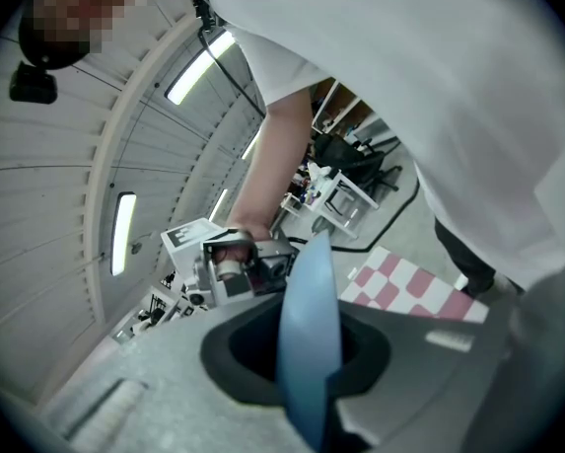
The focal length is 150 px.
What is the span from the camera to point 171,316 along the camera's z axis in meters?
2.337

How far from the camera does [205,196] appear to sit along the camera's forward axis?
393.3 centimetres

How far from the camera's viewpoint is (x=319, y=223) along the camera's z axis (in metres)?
2.961

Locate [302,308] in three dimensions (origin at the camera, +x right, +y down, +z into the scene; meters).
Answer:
(0.011, 0.045, 0.076)

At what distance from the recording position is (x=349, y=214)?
2.657 metres

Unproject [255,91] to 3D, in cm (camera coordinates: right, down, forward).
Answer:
(-64.0, -315.5, 271.2)

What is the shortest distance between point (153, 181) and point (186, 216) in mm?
1736

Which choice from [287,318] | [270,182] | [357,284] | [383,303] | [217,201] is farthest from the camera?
[217,201]

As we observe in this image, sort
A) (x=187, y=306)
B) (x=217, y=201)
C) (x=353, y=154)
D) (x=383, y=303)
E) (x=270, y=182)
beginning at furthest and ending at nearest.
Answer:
(x=217, y=201) > (x=187, y=306) > (x=353, y=154) > (x=383, y=303) > (x=270, y=182)

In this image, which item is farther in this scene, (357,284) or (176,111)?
(176,111)

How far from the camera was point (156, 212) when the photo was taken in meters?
2.334

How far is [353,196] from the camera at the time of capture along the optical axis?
283.4cm

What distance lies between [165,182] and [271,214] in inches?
113.69

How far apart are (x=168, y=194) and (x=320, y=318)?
10.828 ft

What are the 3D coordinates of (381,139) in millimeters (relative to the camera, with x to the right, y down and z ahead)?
(2018, -1773, 2433)

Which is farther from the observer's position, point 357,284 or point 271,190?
point 357,284

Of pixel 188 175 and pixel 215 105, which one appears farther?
pixel 188 175

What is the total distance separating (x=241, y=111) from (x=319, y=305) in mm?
3962

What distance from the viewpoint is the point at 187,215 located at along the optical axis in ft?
11.495

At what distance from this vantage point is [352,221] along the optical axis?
244.7 centimetres

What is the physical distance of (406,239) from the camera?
1.319m

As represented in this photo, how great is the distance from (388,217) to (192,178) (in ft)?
11.853

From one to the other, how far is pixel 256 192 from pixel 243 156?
496.1cm
